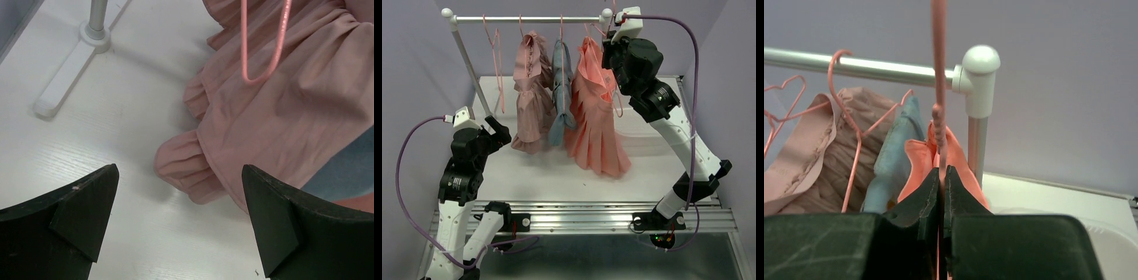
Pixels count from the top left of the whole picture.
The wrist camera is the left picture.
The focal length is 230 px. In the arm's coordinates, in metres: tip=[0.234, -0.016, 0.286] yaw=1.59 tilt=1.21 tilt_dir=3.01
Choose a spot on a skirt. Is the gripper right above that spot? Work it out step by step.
Skirt: at (280, 117)
Going straight down, the gripper lands at: (126, 195)
Gap right in the picture ~ 0.124 m
Gap up in the picture ~ 0.068 m
Picture right, in the arm's axes = (cos(yaw), sin(yaw)) = (cos(1.59), sin(1.59)) = (-0.019, 1.000)
Picture up, in the arm's axes = (-sin(yaw), cos(yaw)) = (-1.000, -0.019)
Move = gap right * picture right + gap up * picture up = 0.124 * (-0.019, 1.000) + 0.068 * (-1.000, -0.019) = (-0.070, 0.123) m
New position = tip + move = (0.234, -0.016) + (-0.070, 0.123) = (0.164, 0.107) m
Distance to move = sqrt((-0.070)**2 + 0.123**2) = 0.142 m
Lined up (within 0.02 m)? 0.142 >= 0.02, so no
